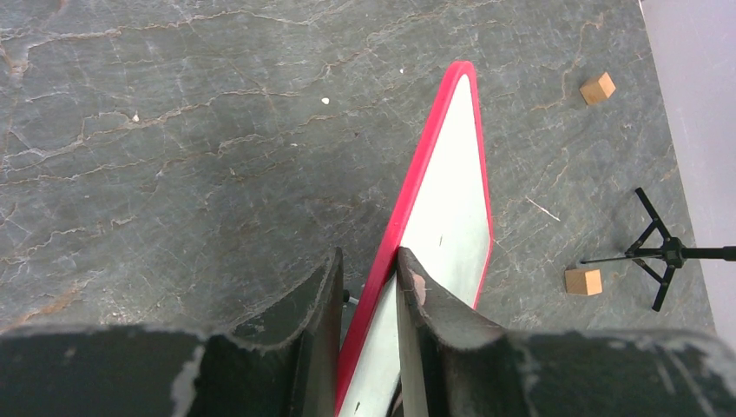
Which of pixel (21,203) and pixel (23,354) is at the front, depth-wise?
pixel (23,354)
Which is the closer of the two, pixel (613,153) or pixel (569,358)?
pixel (569,358)
What depth does the camera see pixel (538,90) at?
50.0 cm
Need depth of pixel (525,141) from the camera.
47.9 cm
